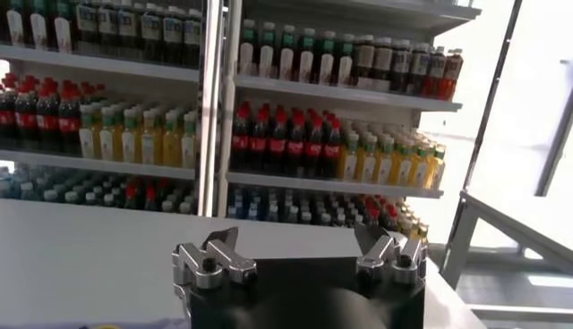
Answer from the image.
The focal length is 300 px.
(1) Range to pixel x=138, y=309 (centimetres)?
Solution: Looks like 35.5 centimetres.
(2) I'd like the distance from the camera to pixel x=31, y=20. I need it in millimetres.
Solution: Approximately 970 millimetres.
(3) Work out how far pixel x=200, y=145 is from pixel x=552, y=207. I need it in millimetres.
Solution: It's about 1200 millimetres.
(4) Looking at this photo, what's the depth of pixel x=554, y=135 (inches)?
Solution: About 73.7 inches.
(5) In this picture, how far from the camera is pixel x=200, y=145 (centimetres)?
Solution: Its depth is about 98.5 centimetres.
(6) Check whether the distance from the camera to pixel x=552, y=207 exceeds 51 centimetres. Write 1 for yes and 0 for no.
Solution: 1
